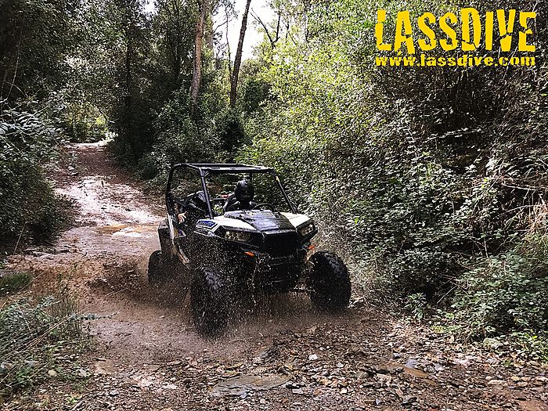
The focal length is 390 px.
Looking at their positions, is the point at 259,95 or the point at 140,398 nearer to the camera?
the point at 140,398

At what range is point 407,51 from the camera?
7.35m

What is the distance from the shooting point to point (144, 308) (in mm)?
6078

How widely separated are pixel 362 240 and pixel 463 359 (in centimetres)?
293

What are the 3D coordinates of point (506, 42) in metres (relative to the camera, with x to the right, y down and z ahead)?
(3.60, -2.53, 6.06)

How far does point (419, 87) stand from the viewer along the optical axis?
732 cm

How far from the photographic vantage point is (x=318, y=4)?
13531 millimetres

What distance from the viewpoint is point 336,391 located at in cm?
351

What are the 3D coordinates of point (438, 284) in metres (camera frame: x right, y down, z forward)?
(2.24, 1.07, 5.30)

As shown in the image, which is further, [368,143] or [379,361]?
[368,143]

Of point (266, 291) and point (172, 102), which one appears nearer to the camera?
point (266, 291)

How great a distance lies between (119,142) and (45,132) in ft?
50.3

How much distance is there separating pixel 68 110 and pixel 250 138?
25.2ft

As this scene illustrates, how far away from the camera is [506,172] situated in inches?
214

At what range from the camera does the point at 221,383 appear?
3781mm

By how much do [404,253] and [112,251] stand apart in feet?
22.0

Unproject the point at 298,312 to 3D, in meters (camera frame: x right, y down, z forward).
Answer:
(0.34, 1.47, 5.33)

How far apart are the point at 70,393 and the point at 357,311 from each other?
11.7 feet

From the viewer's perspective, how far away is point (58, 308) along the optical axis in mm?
4844

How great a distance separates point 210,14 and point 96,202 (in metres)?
13.1

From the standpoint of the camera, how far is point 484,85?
6.46 metres

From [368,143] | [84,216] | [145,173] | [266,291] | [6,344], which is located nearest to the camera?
[6,344]

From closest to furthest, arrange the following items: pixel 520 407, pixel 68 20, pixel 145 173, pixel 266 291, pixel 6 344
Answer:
pixel 520 407 → pixel 6 344 → pixel 266 291 → pixel 68 20 → pixel 145 173
